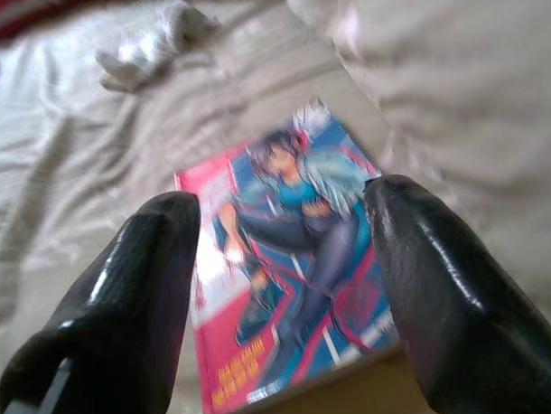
Question: What's the length of the vector from the surface at (221, 139) to the surface at (144, 143) (inches)? A rough figure will do. Number only.
Answer: 4

Question: Which one's nearer, the surface at (423, 92) or the surface at (99, 192)?
Answer: surface at (423, 92)

Question: Please verify whether the lens is less than 5 inches from the surface at (334, 192). (yes/no)
Answer: no

Question: Which is farther out, the surface at (144, 143) or the surface at (273, 300)?
Answer: surface at (144, 143)

Question: Work out how far the surface at (184, 398) is from the camera's viewpoint. I need it in inches. A rough figure will do. Number only.
Answer: 8

